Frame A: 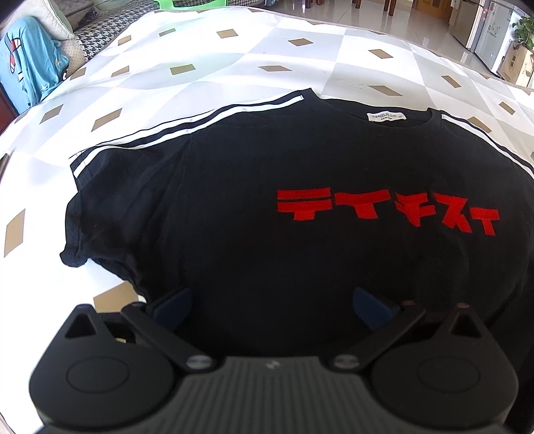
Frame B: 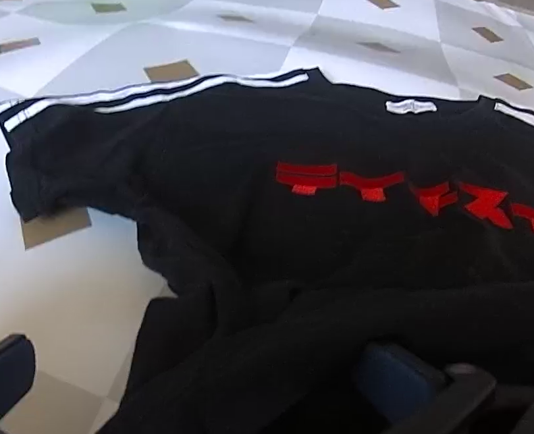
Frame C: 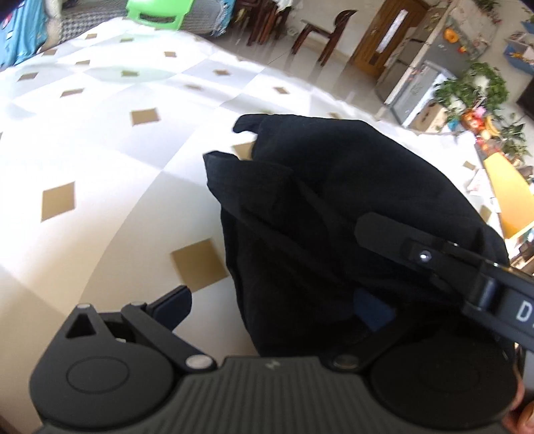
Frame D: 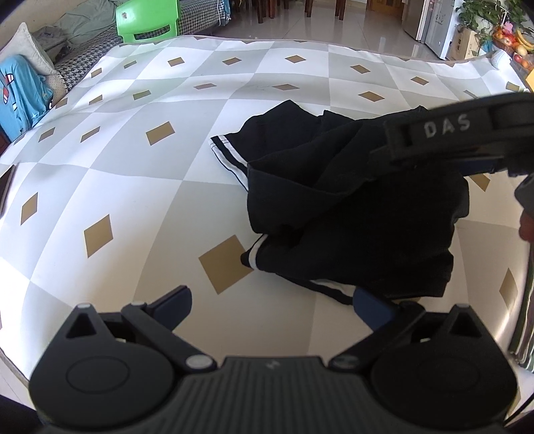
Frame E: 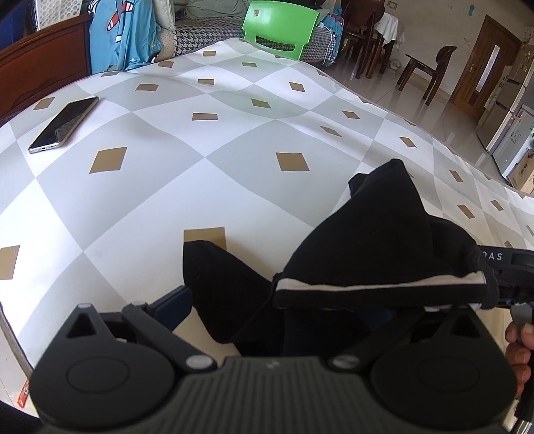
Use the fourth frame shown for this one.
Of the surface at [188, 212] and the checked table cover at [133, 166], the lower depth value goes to the surface at [188, 212].
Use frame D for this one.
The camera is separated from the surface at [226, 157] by two hundred eighty-nine millimetres.
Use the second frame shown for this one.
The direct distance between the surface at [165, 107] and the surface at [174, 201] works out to ninety-nine millimetres.
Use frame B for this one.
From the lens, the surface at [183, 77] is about four hundred nine millimetres away.
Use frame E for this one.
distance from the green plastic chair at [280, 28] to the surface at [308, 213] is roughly eight hundred eighteen millimetres
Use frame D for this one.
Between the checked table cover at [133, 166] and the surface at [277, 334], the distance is two hundred eighty-three millimetres.
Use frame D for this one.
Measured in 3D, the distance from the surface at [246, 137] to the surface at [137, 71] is five hundred thirty-five millimetres.
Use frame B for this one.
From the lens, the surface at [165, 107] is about three hundred forty-four millimetres away.
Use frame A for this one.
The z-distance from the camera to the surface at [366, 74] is two hundred seventy-seven millimetres.
